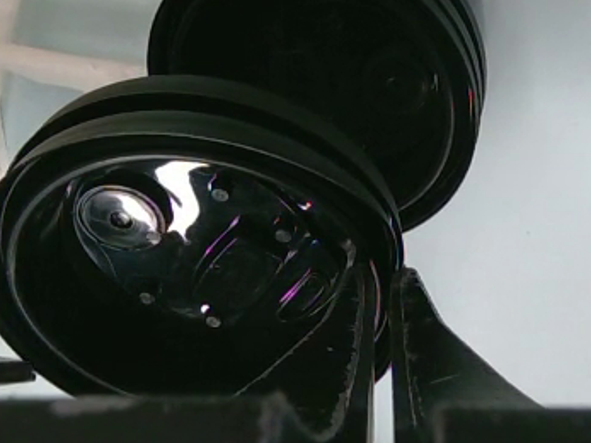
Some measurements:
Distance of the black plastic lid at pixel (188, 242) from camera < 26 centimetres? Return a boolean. true
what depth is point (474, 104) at 16.4 centimetres
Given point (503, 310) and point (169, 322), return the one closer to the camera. point (169, 322)
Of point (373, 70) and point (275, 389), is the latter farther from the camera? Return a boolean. false
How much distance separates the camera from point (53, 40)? 25.0 centimetres
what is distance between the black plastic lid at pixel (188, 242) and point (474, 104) 7.8 centimetres
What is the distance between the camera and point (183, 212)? 15.3 centimetres
